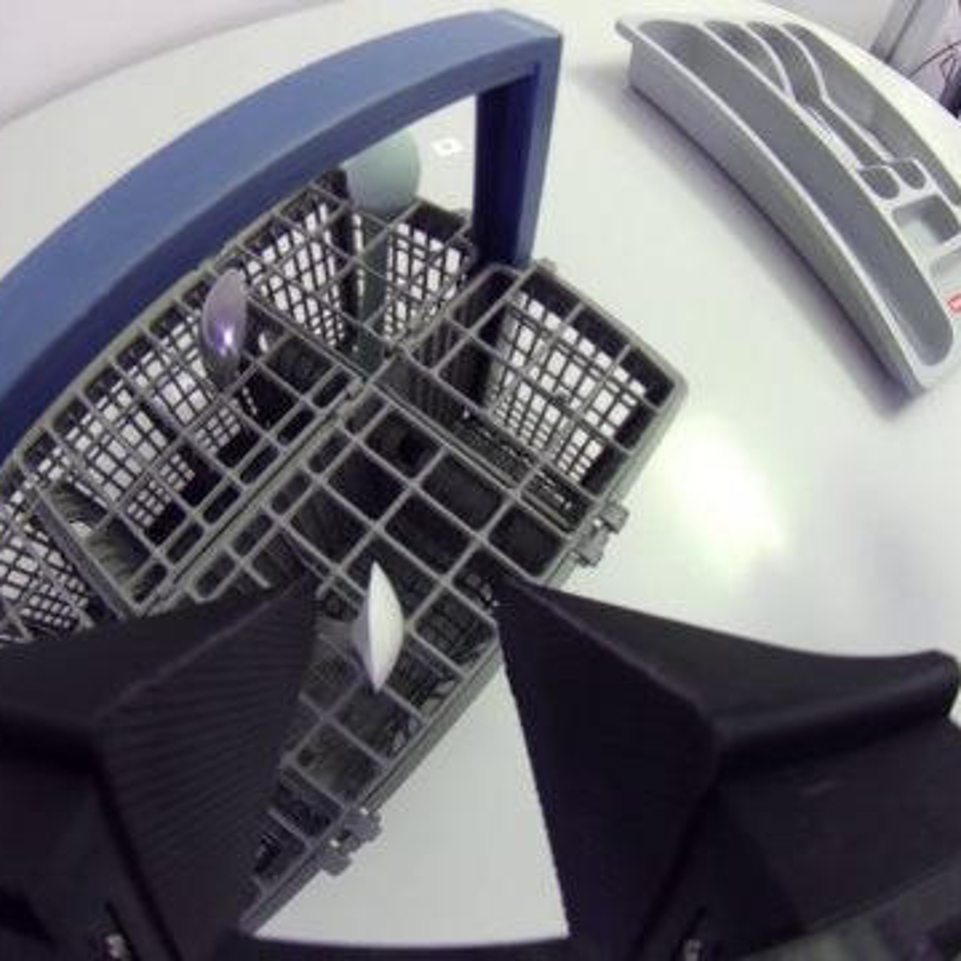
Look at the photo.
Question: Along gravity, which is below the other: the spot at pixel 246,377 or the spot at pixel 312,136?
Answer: Of the spot at pixel 246,377 and the spot at pixel 312,136, the spot at pixel 246,377 is lower.

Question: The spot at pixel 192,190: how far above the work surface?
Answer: Measured up from the work surface, the spot at pixel 192,190 is at 21.7 centimetres.

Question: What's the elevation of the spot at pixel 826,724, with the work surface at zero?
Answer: Measured up from the work surface, the spot at pixel 826,724 is at 22.6 centimetres.

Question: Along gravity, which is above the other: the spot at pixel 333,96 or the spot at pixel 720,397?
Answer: Of the spot at pixel 333,96 and the spot at pixel 720,397, the spot at pixel 333,96 is higher.

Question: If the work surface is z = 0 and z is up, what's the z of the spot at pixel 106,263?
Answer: The spot at pixel 106,263 is 21.7 centimetres above the work surface.

